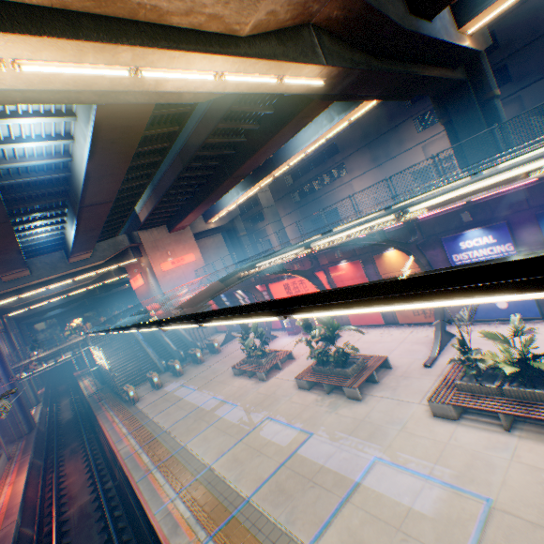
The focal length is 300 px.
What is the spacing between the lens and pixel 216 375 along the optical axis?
22.6 m

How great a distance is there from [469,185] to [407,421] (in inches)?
355

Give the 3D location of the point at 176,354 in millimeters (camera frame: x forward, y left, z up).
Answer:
(31366, 9996, -8537)

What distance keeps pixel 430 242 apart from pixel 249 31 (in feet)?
40.3

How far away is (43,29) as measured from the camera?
5.38 metres

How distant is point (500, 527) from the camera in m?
6.53

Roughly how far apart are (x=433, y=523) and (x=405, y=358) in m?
8.02

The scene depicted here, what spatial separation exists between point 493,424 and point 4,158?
69.4ft

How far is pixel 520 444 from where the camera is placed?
26.7ft

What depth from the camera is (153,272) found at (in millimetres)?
35889

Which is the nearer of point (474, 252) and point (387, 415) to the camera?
point (387, 415)

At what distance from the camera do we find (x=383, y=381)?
43.9ft

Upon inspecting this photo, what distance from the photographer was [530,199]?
1193cm

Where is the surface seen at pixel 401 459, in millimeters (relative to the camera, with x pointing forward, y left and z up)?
(9084, -3804, -5481)

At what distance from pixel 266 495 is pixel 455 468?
5.55 metres

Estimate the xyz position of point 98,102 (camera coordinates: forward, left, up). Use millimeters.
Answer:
(8500, 5064, 4959)

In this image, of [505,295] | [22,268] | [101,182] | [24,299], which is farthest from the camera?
[24,299]

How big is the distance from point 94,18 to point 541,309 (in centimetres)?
1787

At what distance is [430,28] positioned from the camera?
1309cm

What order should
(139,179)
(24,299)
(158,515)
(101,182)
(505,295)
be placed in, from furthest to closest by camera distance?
(24,299)
(139,179)
(101,182)
(158,515)
(505,295)

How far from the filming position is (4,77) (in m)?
5.80

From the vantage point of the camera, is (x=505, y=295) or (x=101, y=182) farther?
(x=101, y=182)

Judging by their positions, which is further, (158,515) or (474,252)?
(474,252)
